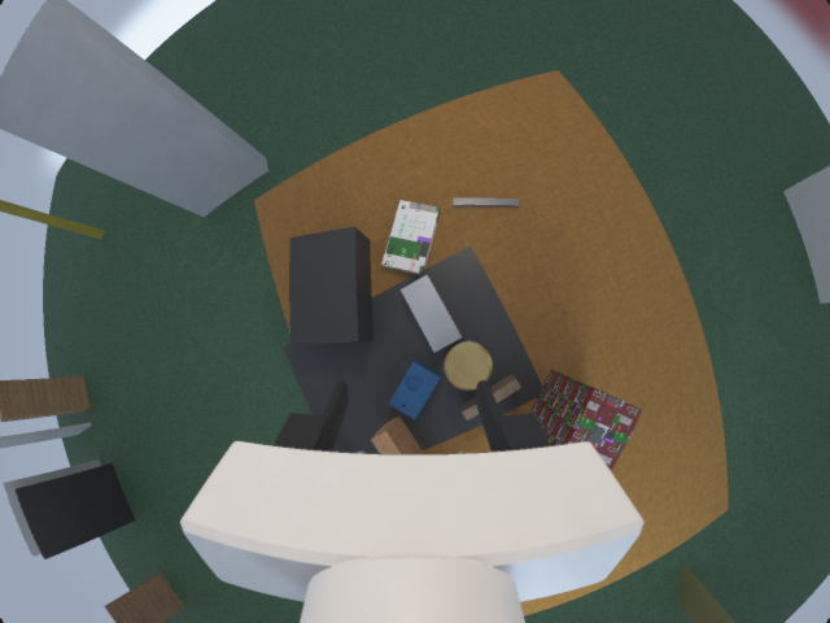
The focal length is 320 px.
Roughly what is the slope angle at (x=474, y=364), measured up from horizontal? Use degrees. 0 deg.
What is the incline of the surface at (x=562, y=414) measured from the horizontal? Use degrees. 90 deg.
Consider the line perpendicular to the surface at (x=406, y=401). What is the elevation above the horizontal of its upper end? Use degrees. 89 deg.
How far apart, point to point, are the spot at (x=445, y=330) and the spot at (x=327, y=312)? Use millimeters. 207 mm.
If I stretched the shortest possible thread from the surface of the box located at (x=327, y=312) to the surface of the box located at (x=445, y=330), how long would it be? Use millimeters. 66 mm.
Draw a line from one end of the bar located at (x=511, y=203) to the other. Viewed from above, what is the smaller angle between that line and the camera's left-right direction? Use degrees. 2 deg.
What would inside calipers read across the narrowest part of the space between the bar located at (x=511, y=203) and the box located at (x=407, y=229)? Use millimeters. 27 mm.
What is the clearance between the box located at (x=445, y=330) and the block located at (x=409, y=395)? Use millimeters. 32 mm.
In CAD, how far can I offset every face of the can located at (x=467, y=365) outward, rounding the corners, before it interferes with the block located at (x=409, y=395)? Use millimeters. 19 mm.
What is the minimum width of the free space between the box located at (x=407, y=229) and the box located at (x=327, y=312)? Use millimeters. 27 mm.
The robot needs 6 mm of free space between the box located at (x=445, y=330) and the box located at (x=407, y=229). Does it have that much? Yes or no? Yes.
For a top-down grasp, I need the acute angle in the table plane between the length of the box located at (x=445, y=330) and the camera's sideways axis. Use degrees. 61 deg.
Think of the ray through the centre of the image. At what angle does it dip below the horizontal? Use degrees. 79 deg.
